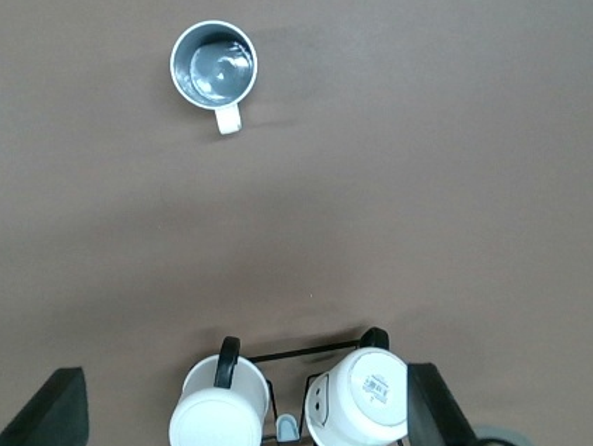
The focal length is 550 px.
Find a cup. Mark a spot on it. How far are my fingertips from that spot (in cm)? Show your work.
Where the fingertips would meet: pixel (247, 374), depth: about 16.4 cm
Cup: pixel (221, 407), depth: about 51.0 cm
Ahead = object depth - fingertip depth = 51.0 - 16.4 = 34.6 cm
Right of the fingertips: about -4.8 cm
Down from the fingertips: about 15.7 cm
Distance = sqrt(ahead^2 + right^2 + down^2) = sqrt(34.6^2 + (-4.8)^2 + 15.7^2) = 38.3 cm
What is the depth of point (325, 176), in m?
0.62
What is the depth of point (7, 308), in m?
0.64
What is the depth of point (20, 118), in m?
0.61
